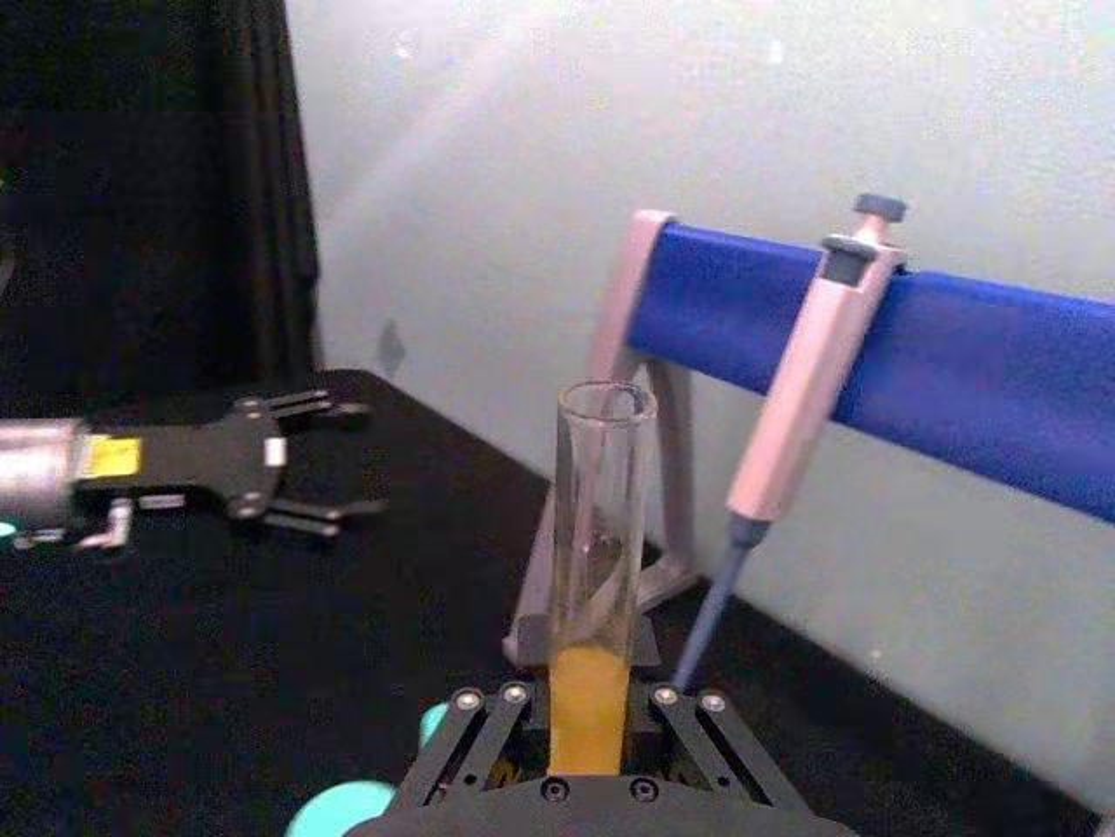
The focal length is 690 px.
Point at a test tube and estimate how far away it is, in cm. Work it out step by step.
Location: (598, 689)
Endpoints: (552, 575), (637, 582)
Span in the image = √((637 − 552)² + (582 − 575)²) = 85 px
Physical span ≈ 1.6 cm
Depth = focal length × physical span / span in the image = 690 × 1.6 / 85 = 13.0 cm
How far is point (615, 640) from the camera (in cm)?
12.8
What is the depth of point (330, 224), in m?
0.90
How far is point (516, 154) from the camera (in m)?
0.60
